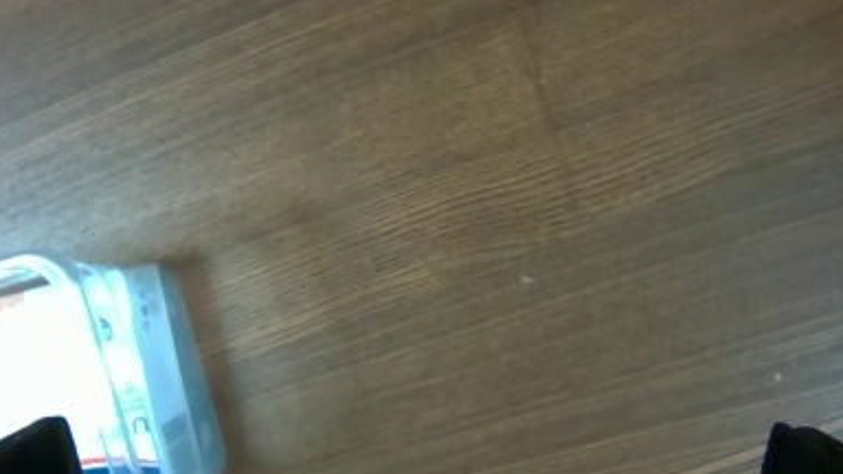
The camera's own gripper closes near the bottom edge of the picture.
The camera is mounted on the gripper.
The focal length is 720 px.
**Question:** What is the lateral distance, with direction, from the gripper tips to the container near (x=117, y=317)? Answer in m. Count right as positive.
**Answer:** -0.141

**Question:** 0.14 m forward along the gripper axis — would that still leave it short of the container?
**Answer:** Yes

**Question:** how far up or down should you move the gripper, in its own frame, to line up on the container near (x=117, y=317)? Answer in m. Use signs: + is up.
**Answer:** -0.105

